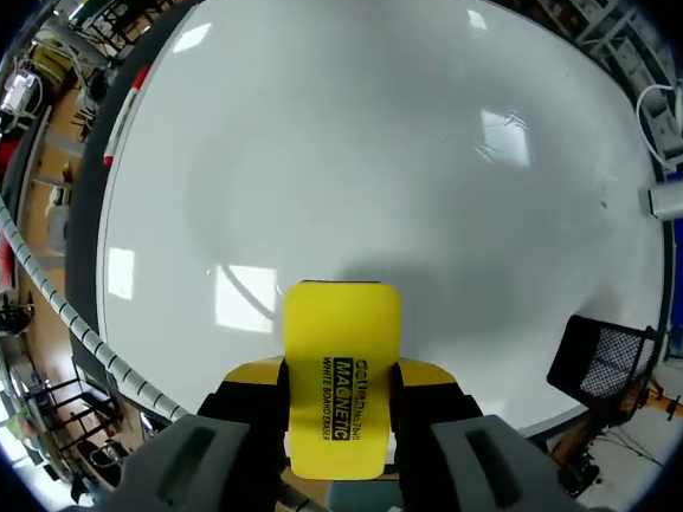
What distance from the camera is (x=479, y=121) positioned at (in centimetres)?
16.7

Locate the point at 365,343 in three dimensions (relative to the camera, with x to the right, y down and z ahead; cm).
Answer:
(0.9, 3.4, 9.2)

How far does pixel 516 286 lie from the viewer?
0.161m

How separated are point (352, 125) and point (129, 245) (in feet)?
0.745

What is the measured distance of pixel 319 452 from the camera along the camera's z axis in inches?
3.31

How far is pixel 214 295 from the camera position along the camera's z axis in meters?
0.169

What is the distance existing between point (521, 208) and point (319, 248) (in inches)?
6.54

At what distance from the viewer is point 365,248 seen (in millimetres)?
167

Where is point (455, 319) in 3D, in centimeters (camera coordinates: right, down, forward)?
(8.2, 4.6, 16.3)

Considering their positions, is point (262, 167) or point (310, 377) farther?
point (262, 167)

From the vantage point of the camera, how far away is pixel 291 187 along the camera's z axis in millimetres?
170

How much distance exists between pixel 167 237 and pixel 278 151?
11.7cm

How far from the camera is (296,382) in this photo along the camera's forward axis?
89 mm

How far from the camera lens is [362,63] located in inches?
6.78

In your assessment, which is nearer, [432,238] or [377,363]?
[377,363]

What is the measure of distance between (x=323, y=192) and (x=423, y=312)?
10.9 cm

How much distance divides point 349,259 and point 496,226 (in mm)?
116

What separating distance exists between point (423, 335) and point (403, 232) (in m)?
0.074

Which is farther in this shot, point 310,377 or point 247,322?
point 247,322

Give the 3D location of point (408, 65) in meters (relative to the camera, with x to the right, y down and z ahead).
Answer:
(0.061, -0.171, 0.171)

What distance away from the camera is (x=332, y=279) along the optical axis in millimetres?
167
